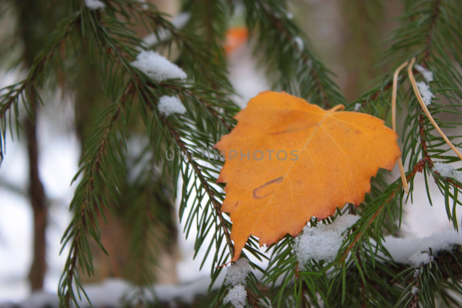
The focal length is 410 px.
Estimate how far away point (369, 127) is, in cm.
12.1
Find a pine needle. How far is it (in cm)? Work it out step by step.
Location: (395, 122)
Edges: (397, 68), (406, 193)
Size in the image = √((406 − 397)² + (193 − 68)²) = 125 px
Physical size ≈ 4.0 cm
Distance = focal length × physical size / size in the image = 410 × 4.0 / 125 = 13.1 cm
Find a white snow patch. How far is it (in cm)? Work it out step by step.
Location: (322, 240)
Edges: (296, 257), (358, 216)
Size in the image = √((358 − 296)² + (257 − 216)²) = 74 px
Physical size ≈ 2.0 cm
Distance = focal length × physical size / size in the image = 410 × 2.0 / 74 = 11.1 cm
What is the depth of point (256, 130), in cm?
12.4
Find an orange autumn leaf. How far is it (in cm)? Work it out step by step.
Location: (302, 177)
Edges: (226, 195), (387, 127)
Size in the image = √((387 − 226)² + (195 − 127)²) = 175 px
Physical size ≈ 5.0 cm
Distance = focal length × physical size / size in the image = 410 × 5.0 / 175 = 11.7 cm
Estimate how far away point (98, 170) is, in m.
0.125
